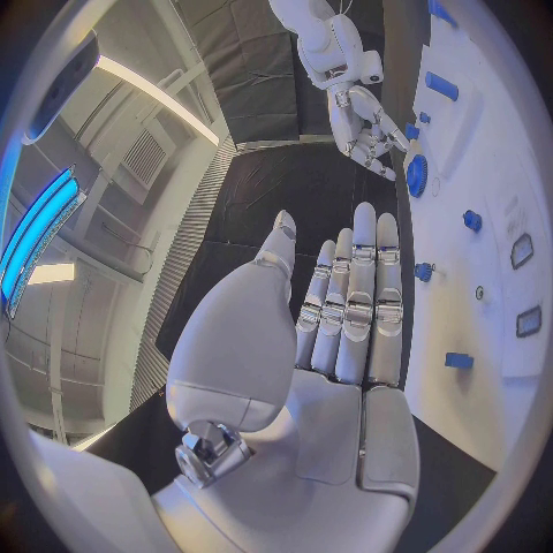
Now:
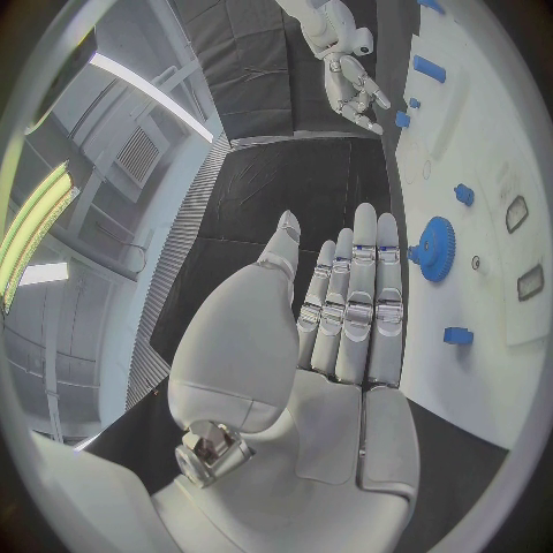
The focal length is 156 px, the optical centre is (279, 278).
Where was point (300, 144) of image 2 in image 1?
[305, 148]
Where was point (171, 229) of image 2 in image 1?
[177, 232]
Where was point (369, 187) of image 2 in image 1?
[375, 193]
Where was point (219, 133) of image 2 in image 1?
[225, 136]
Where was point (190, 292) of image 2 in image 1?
[196, 295]
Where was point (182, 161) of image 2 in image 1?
[188, 164]
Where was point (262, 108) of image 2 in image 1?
[268, 112]
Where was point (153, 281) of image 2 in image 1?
[159, 283]
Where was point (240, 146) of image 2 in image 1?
[246, 150]
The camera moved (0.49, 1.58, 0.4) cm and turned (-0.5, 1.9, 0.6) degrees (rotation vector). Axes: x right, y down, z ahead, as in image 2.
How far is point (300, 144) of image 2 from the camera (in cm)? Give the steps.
Match in image 1: (305, 148)
Lens distortion: too large to triangulate
Depth ≈ 98.7 cm
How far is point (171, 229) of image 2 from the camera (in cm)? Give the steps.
Match in image 1: (177, 232)
Lens distortion: too large to triangulate
Depth ≈ 134.5 cm
